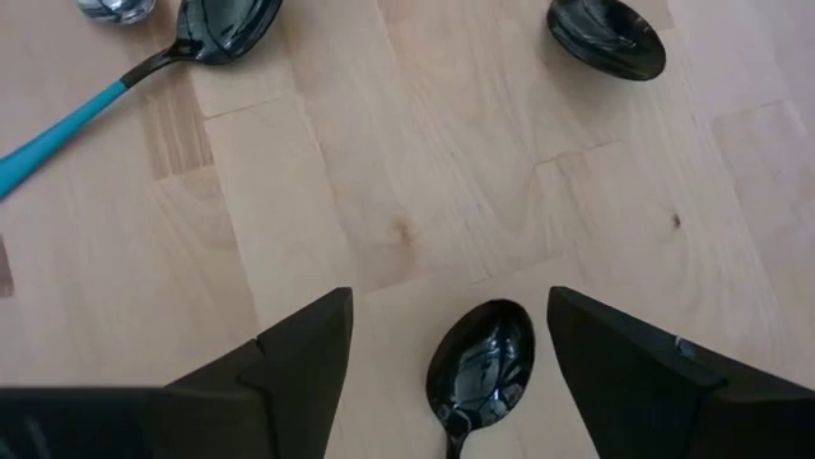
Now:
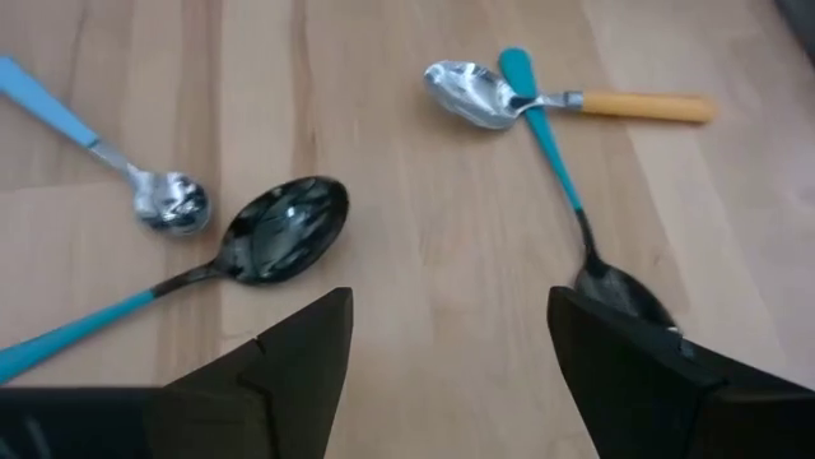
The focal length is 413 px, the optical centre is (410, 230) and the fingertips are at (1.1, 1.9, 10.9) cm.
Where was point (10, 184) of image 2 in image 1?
out of view
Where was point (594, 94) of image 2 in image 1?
out of view
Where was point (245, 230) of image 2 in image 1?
[193, 0]
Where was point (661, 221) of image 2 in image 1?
out of view
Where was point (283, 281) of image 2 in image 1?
[246, 52]
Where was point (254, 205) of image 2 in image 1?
out of view
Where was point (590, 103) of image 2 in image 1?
out of view
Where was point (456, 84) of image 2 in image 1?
out of view
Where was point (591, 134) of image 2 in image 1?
out of view
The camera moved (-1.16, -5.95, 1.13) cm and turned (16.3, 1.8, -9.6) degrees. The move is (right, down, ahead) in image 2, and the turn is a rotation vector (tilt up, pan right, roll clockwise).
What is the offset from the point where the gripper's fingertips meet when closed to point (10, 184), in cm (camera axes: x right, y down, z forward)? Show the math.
Same point in image 1: out of view, so can't triangulate
Estimated depth ≈ 18.8 cm
Right of the camera ≈ -18.4 cm
Down from the camera ≈ -2.1 cm
From the fingertips = (right, down, depth) − fingertips = (-18.4, -2.1, 18.8) − (1.1, 1.9, 10.9) = (-19.5, -4.0, 7.9) cm
Between the fingers? no
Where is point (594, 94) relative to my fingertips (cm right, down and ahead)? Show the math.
Same point in image 1: out of view, so can't triangulate
Estimated depth ≈ 24.2 cm
Right of the camera = (x − centre x) × depth ÷ focal length = (594 − 410) × 24.2 ÷ 413 = 10.8 cm
Down from the camera = (y − centre y) × depth ÷ focal length = (94 − 230) × 24.2 ÷ 413 = -8.0 cm
From the fingertips = (right, down, depth) − fingertips = (10.8, -8.0, 24.2) − (1.1, 1.9, 10.9) = (9.7, -9.9, 13.3) cm
Between the fingers? no
